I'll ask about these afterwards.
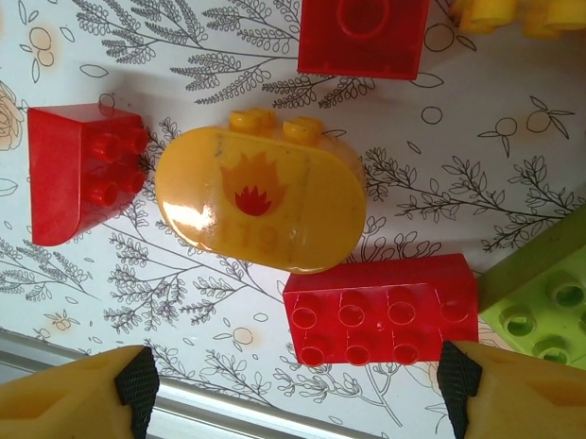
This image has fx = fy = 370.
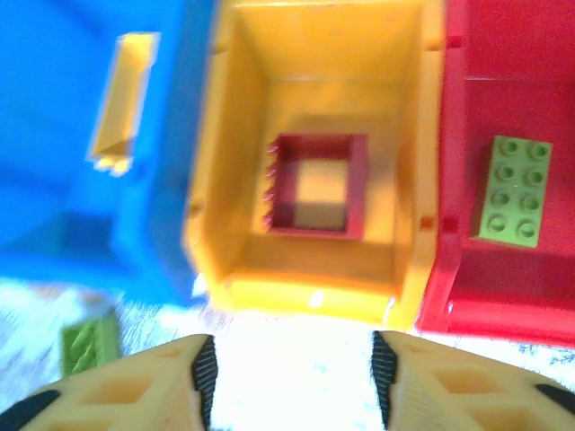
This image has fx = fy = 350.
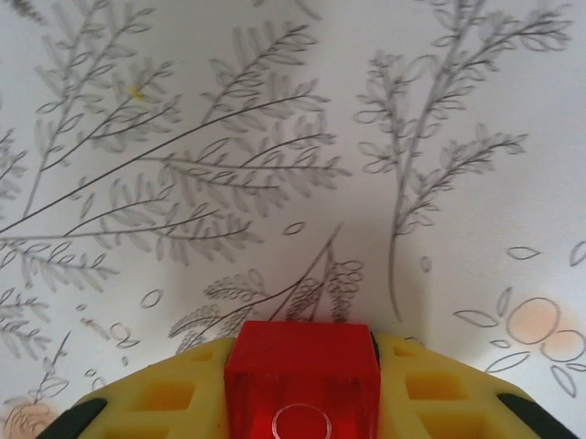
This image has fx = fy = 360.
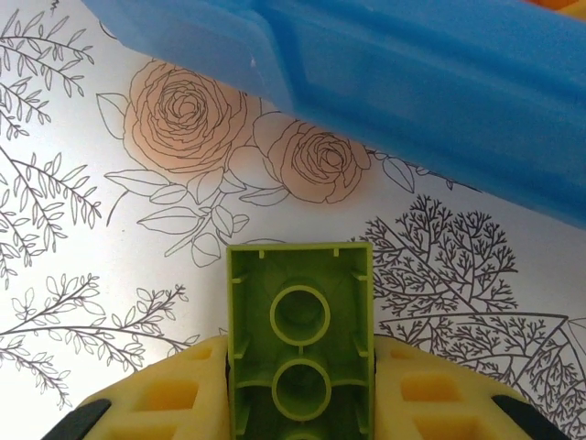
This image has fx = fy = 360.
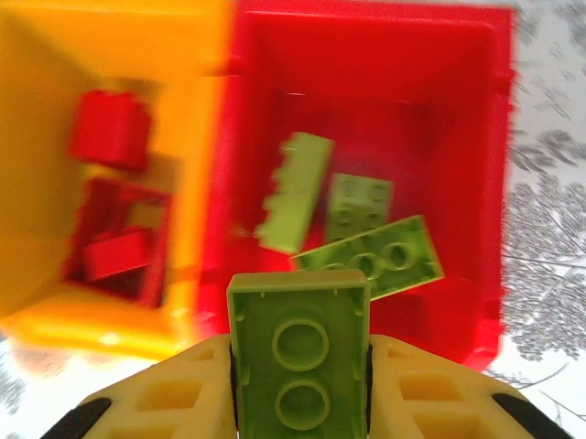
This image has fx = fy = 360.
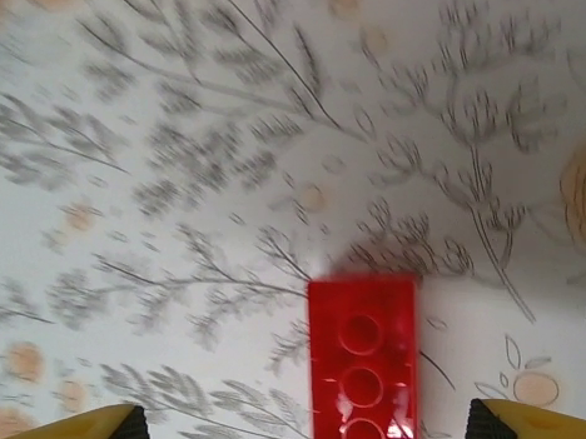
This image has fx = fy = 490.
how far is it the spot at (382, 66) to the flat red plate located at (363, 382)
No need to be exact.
about 4 inches
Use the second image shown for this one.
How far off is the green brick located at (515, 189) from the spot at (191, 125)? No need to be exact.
about 7 inches
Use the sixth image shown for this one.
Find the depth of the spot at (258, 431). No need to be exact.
about 7 inches
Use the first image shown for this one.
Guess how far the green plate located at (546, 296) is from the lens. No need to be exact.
about 4 inches
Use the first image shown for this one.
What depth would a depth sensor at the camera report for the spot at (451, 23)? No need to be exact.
about 4 inches
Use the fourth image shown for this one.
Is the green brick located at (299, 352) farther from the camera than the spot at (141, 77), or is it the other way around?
the spot at (141, 77)
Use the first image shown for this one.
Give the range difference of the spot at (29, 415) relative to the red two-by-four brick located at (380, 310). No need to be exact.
about -2 inches
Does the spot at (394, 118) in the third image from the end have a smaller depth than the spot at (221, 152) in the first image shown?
yes
